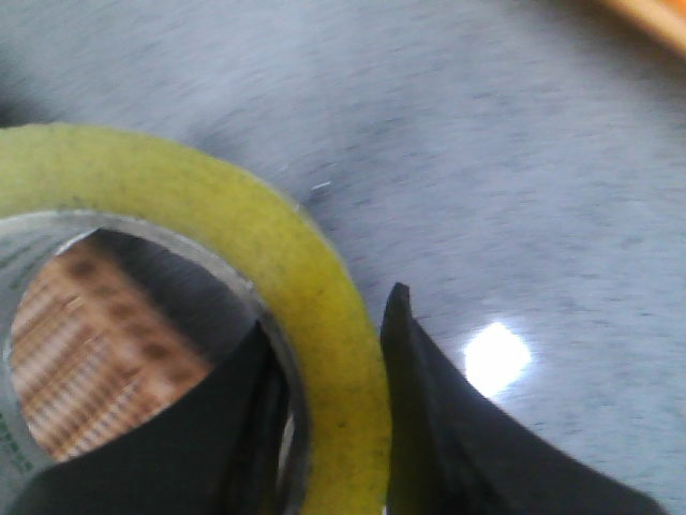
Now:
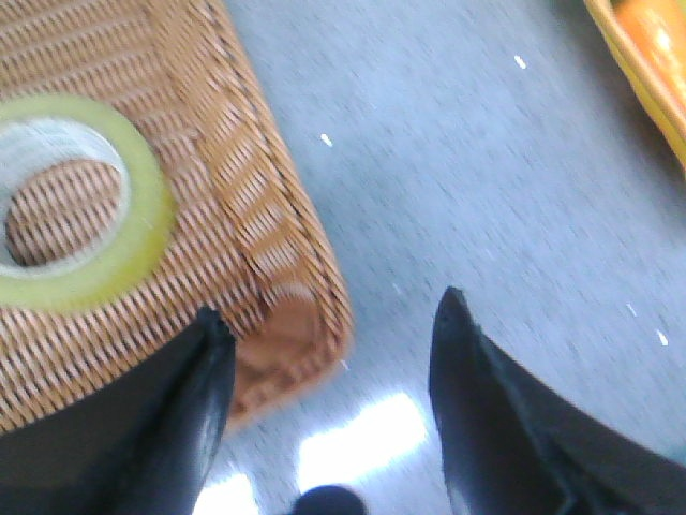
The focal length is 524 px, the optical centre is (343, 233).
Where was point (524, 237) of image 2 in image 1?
[566, 287]
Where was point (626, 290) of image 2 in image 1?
out of view
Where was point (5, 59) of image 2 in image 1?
out of view
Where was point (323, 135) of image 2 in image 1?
hidden
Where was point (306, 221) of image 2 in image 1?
hidden
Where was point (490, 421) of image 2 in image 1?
on the gripper
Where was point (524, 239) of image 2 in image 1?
[567, 290]
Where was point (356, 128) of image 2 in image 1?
hidden
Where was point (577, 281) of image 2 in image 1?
[658, 325]
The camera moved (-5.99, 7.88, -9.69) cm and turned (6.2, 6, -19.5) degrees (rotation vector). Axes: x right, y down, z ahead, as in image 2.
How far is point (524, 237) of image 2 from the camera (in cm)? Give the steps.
In image 1: (566, 287)
Lens distortion: small
Without the rotation = (566, 287) rotated by (-6.2, -6, 19.5) degrees = (470, 403)
Parallax in y = 403 - 237 = 166 px
Pixels from centre = 403 - 233 = 170 px
Depth = (focal length * move down - pixels from centre * move ahead) / parallax = (524 * 7.88 - 170 * (-9.69)) / 166 = (4129.12 - (-1647.3)) / 166 = 5776.42 / 166 = 34.8 cm
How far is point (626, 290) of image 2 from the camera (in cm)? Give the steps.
In image 1: out of view, so can't triangulate
Estimated depth: about 34.7 cm
